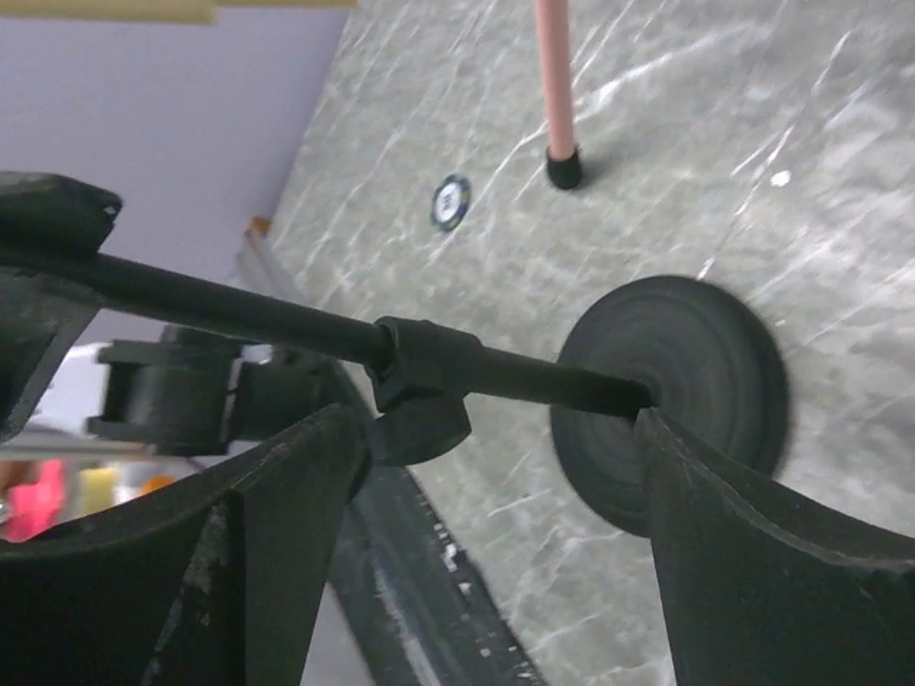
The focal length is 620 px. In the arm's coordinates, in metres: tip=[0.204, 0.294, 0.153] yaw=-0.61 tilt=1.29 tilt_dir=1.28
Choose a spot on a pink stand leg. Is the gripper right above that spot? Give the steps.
Pink stand leg: at (566, 165)
Where the gripper would land: (766, 456)
Error right in the picture ≈ -0.078 m
Error up in the picture ≈ 0.153 m
Picture right, in the arm's axes = (cos(yaw), sin(yaw)) = (cos(-0.61), sin(-0.61)) = (0.820, -0.573)
Picture up, in the arm's axes = (-sin(yaw), cos(yaw)) = (0.573, 0.820)
Move = error right * picture right + error up * picture up = -0.078 * (0.820, -0.573) + 0.153 * (0.573, 0.820) = (0.024, 0.170) m
Target = tip + move = (0.204, 0.294) + (0.024, 0.170) = (0.228, 0.464) m
Distance to move = sqrt(0.024^2 + 0.170^2) = 0.172 m
Lined up (within 0.02 m)? 0.172 >= 0.02, so no
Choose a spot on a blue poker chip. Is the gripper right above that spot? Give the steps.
Blue poker chip: at (453, 193)
Where the gripper would land: (766, 456)
Error right in the picture ≈ -0.193 m
Error up in the picture ≈ 0.189 m
Picture right, in the arm's axes = (cos(yaw), sin(yaw)) = (cos(-0.61), sin(-0.61)) = (0.820, -0.573)
Picture up, in the arm's axes = (-sin(yaw), cos(yaw)) = (0.573, 0.820)
Move = error right * picture right + error up * picture up = -0.193 * (0.820, -0.573) + 0.189 * (0.573, 0.820) = (-0.050, 0.266) m
Target = tip + move = (0.204, 0.294) + (-0.050, 0.266) = (0.154, 0.560) m
Distance to move = sqrt((-0.050)^2 + 0.266^2) = 0.271 m
Lined up (within 0.02 m)? 0.271 >= 0.02, so no
